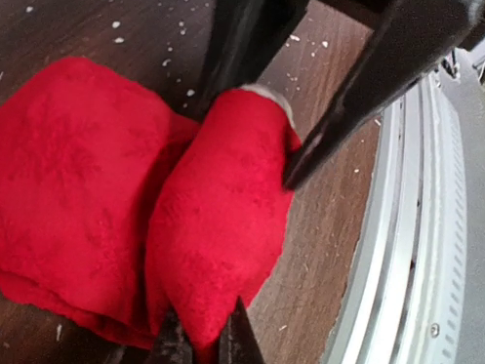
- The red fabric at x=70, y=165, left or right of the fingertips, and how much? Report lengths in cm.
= left: 4.0
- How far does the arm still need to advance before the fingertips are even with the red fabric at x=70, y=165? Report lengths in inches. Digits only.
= 0.6
